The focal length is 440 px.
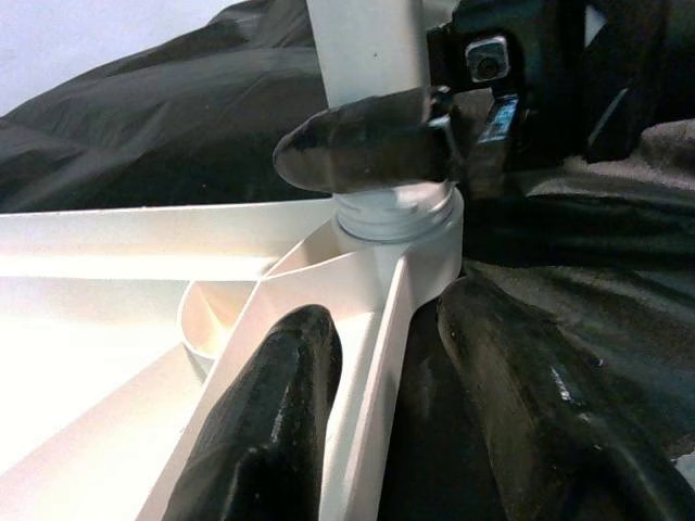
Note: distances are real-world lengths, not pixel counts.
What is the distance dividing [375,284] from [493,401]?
0.091m

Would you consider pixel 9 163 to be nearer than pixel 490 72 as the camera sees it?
No

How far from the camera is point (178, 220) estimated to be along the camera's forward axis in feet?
0.666

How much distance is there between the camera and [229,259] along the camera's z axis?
8.12 inches

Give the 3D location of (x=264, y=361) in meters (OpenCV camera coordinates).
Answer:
(-0.014, 0.017, 0.073)

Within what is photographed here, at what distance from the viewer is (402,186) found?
13.6 cm

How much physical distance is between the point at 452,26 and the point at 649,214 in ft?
0.400

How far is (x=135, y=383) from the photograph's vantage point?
0.146 meters

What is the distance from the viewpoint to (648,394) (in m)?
0.136

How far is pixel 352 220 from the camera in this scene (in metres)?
0.162

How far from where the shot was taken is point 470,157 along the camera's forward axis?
0.124 metres

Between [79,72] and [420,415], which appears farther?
[79,72]

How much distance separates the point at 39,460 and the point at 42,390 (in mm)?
64

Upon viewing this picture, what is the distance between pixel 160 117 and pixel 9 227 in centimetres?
15.4

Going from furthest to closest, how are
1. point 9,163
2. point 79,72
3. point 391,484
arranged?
point 79,72 > point 9,163 > point 391,484

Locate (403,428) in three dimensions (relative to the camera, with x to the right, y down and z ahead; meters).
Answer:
(0.016, 0.052, 0.135)

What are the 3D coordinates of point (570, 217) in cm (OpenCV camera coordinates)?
(9.7, -1.8, 19.4)

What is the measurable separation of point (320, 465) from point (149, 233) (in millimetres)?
172

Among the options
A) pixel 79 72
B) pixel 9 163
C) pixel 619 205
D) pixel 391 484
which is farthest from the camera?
pixel 79 72

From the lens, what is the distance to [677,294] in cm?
15.9

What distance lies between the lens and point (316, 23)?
135 millimetres

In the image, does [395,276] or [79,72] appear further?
[79,72]

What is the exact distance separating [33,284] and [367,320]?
15.2 centimetres
